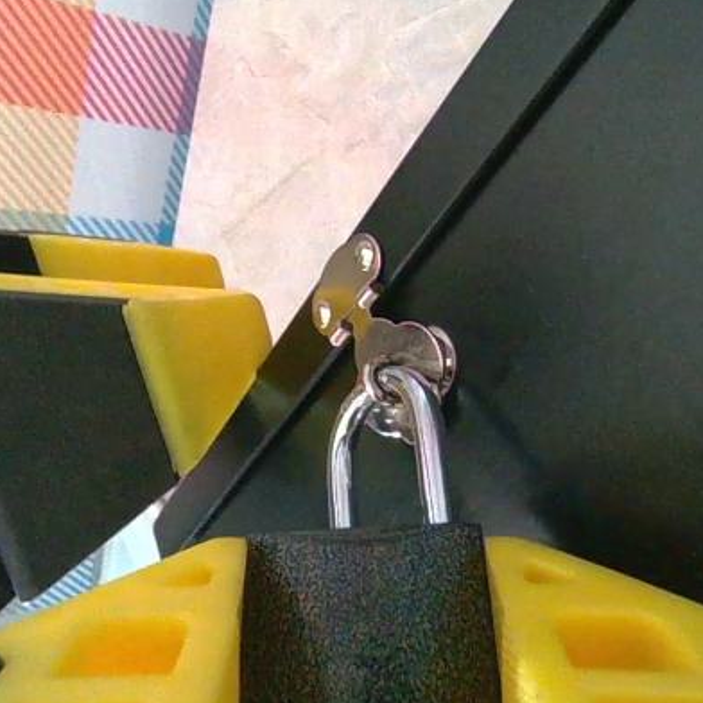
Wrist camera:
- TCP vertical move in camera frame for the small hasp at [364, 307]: up
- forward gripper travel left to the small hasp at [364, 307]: 1.7 inches
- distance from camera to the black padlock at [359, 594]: 2.9 inches
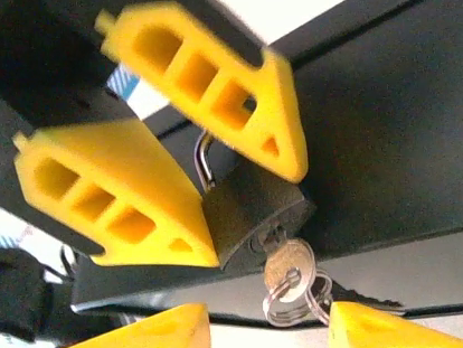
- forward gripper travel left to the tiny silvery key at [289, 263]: 0.9 inches
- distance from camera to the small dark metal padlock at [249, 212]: 5.0 inches
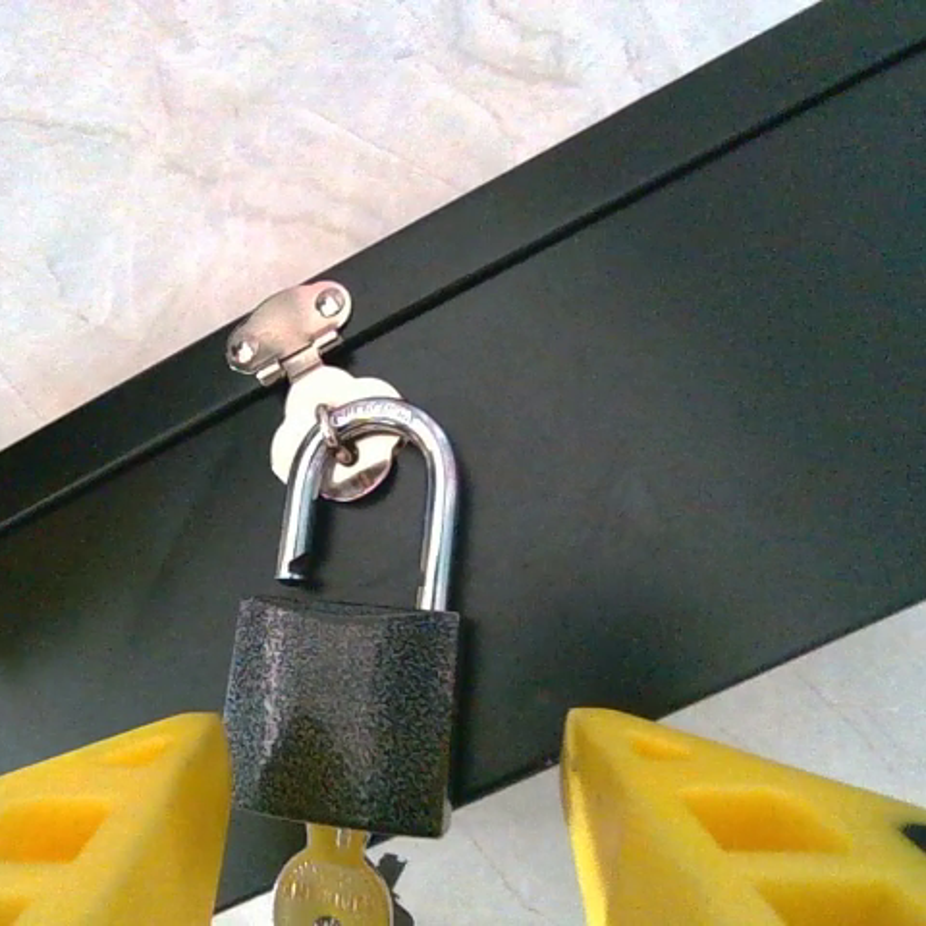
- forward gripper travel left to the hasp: 2.1 inches
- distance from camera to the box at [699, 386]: 4.4 inches
